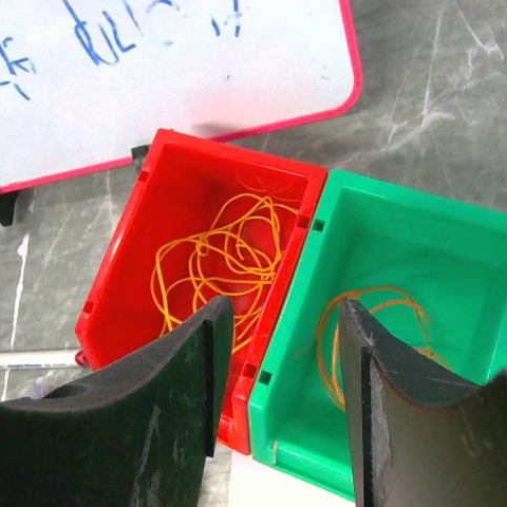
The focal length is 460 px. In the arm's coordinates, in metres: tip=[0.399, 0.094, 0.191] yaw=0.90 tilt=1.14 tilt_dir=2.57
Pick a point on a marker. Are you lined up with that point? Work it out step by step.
Marker: at (35, 359)
Where the gripper would land if lowered vertically: (351, 342)
Gap right in the image ~ -0.252 m
Gap up in the image ~ -0.010 m
Image right, in the arm's axes = (cos(yaw), sin(yaw)) = (cos(0.90), sin(0.90)) = (0.622, 0.783)
Image up, in the arm's axes = (-sin(yaw), cos(yaw)) = (-0.783, 0.622)
Move = gap right * image right + gap up * image up = -0.252 * (0.622, 0.783) + (-0.010) * (-0.783, 0.622) = (-0.149, -0.204) m
Target = tip + move = (0.399, 0.094) + (-0.149, -0.204) = (0.250, -0.110) m
Distance to move = sqrt((-0.149)**2 + (-0.204)**2) = 0.253 m
Lined up (within 0.02 m)? 0.253 >= 0.02, so no
